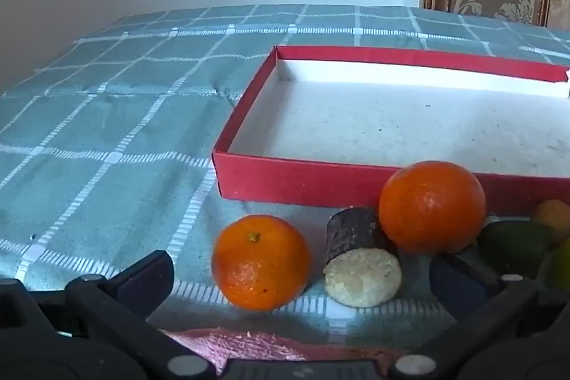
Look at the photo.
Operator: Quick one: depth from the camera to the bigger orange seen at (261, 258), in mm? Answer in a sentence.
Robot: From where the picture was taken, the bigger orange seen at (261, 258) is about 152 millimetres away.
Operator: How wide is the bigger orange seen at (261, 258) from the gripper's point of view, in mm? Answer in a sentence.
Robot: The physical width of the bigger orange seen at (261, 258) comes out to 41 millimetres.
